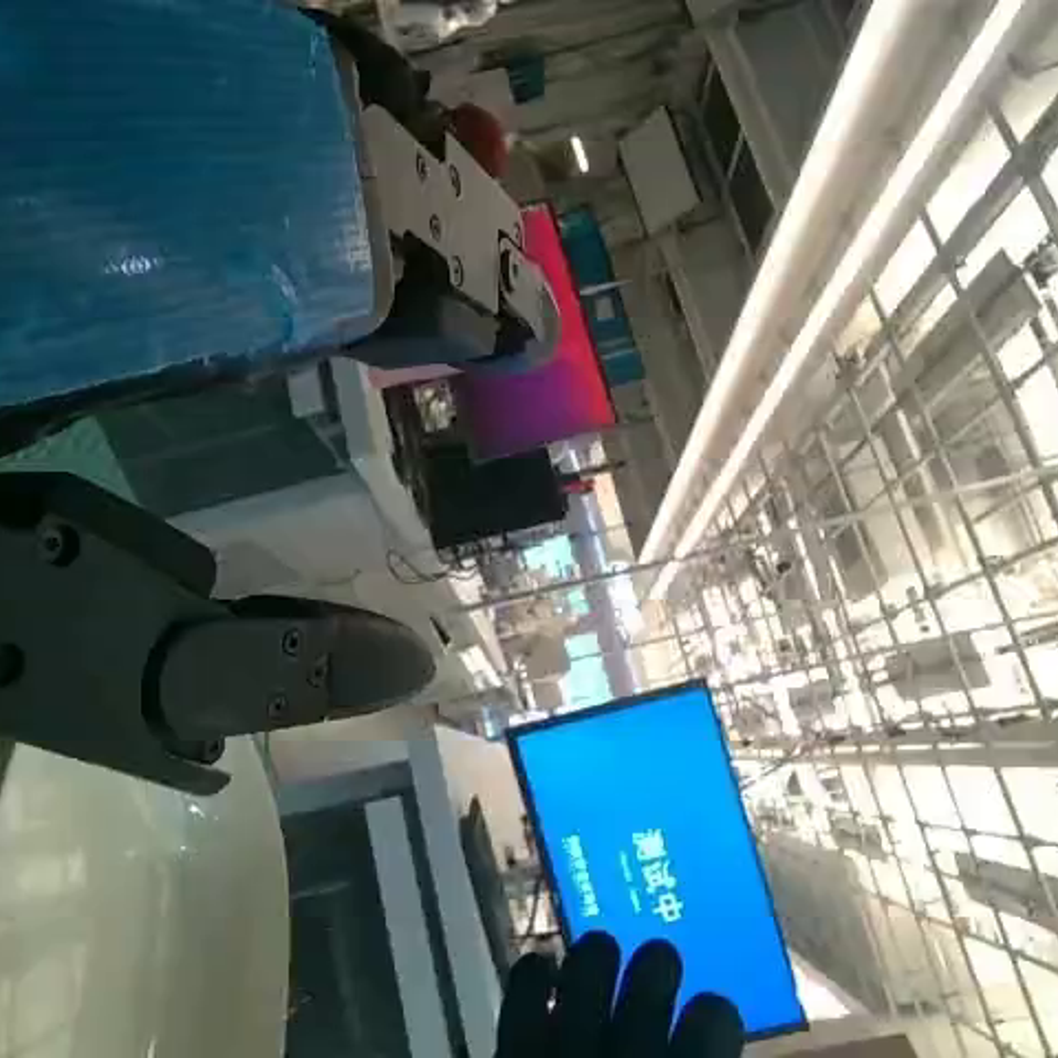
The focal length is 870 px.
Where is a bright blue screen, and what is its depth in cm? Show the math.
Location: (657, 851)
Edges: (557, 907), (754, 851)
Apparent size = sqrt((754 - 557)^2 + (907 - 851)^2) = 205 px
Physical size ≈ 33.5 cm
Distance = focal length * physical size / apparent size = 870 * 33.5 / 205 = 142.2 cm
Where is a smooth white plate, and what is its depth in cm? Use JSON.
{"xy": [73, 924], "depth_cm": 34.9}
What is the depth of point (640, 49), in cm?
501.5
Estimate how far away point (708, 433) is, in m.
5.479
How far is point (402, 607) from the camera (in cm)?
318.8
